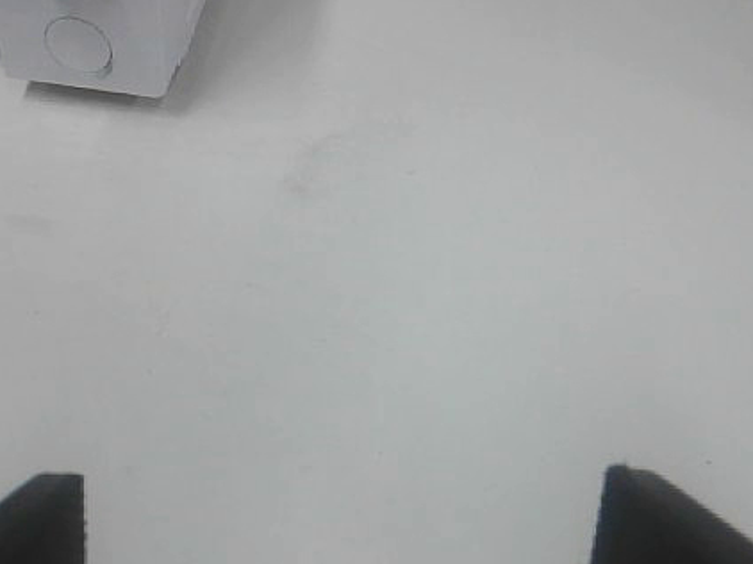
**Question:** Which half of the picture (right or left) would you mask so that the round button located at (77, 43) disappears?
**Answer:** left

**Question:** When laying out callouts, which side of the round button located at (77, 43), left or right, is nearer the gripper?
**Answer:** right

